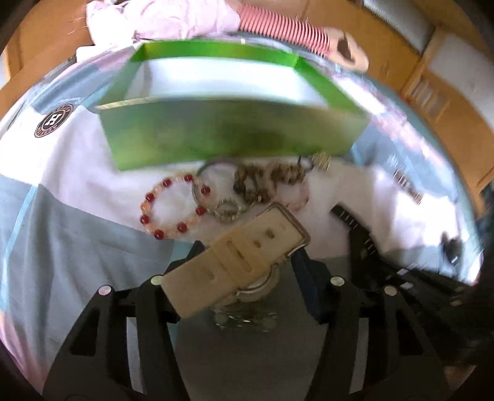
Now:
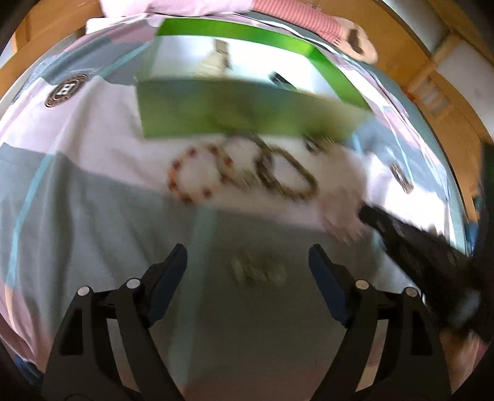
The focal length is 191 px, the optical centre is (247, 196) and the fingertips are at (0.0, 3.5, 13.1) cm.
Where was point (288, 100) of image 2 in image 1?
[273, 113]
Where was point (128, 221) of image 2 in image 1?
[100, 257]
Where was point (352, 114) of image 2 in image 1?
[346, 122]
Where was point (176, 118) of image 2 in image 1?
[148, 145]
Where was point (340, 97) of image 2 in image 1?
[331, 106]
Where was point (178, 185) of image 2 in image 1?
[151, 220]
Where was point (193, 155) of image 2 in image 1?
[167, 186]
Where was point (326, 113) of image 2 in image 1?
[316, 124]
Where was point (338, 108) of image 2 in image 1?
[329, 117]
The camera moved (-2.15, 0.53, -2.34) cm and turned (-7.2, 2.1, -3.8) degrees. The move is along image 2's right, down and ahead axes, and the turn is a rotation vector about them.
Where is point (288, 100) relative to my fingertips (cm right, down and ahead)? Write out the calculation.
Same point in image 1: (273, 113)
Lens distortion: too large to triangulate
Depth ≈ 15.9 cm
Right of the camera ≈ 3.9 cm
Down from the camera ≈ -9.0 cm
From the fingertips = (right, down, depth) - fingertips = (3.9, -9.0, 15.9) - (0.0, 3.5, 13.1) = (3.9, -12.5, 2.8) cm
Between the fingers? no
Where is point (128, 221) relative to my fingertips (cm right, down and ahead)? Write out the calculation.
Same point in image 1: (100, 257)
Lens distortion: too large to triangulate
Depth ≈ 13.0 cm
Right of the camera ≈ -9.4 cm
Down from the camera ≈ 2.0 cm
From the fingertips = (right, down, depth) - fingertips = (-9.4, 2.0, 13.0) - (0.0, 3.5, 13.1) = (-9.4, -1.5, -0.1) cm
Between the fingers? no
